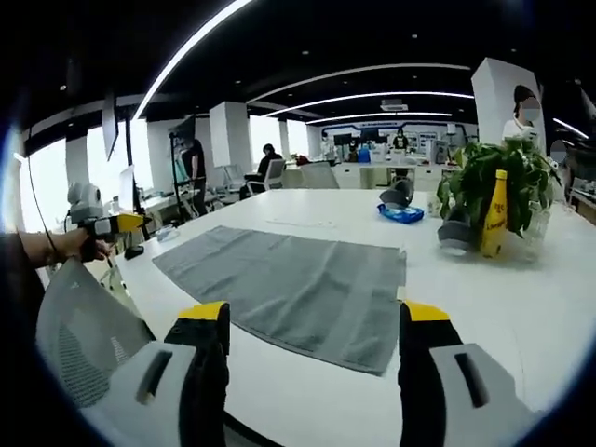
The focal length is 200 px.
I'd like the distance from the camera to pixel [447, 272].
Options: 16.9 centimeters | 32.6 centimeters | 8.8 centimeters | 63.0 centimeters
32.6 centimeters

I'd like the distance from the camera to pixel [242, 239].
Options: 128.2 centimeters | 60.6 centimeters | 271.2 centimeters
60.6 centimeters

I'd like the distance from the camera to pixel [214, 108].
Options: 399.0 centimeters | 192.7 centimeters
399.0 centimeters

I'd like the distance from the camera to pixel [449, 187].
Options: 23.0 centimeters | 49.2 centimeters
49.2 centimeters

